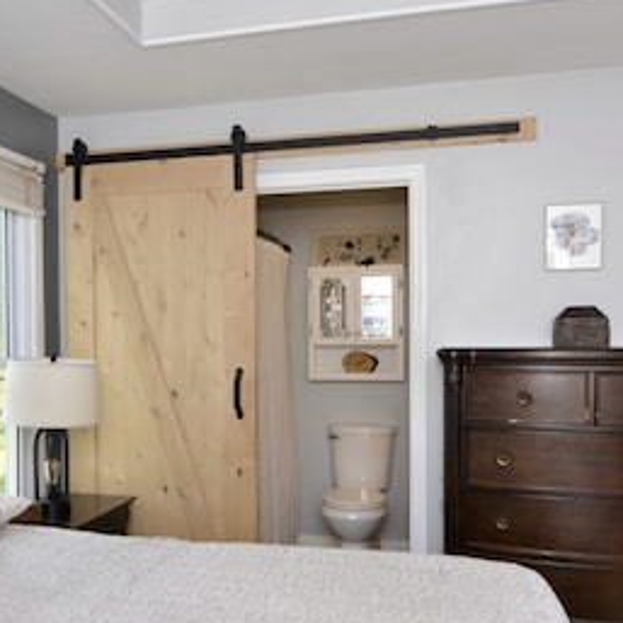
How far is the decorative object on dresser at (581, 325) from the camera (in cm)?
287.3
